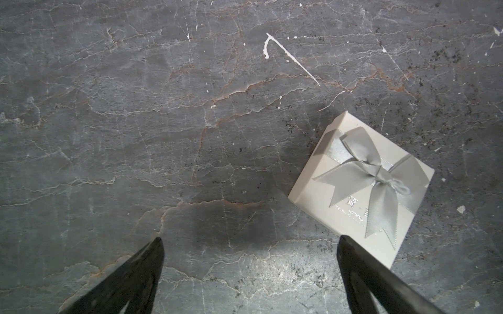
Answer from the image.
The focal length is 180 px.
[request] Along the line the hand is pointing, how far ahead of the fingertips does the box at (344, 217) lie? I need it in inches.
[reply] 1.0 in
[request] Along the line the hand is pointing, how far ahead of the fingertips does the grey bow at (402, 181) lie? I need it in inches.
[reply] 1.4 in
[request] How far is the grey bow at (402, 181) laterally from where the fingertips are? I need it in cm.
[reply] right by 10.3 cm
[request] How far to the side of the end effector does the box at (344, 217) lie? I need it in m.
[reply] right by 0.063 m
